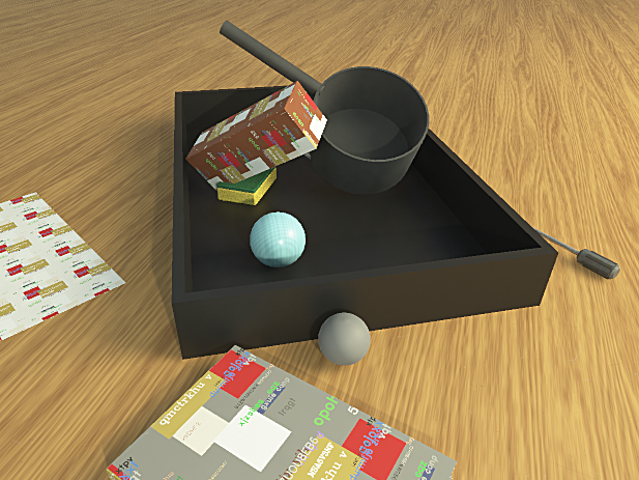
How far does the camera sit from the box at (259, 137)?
~26.2 inches

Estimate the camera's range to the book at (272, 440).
~16.0 inches

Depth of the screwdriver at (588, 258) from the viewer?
~24.8 inches

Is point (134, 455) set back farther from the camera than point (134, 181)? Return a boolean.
False

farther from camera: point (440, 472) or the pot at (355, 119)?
The pot at (355, 119)

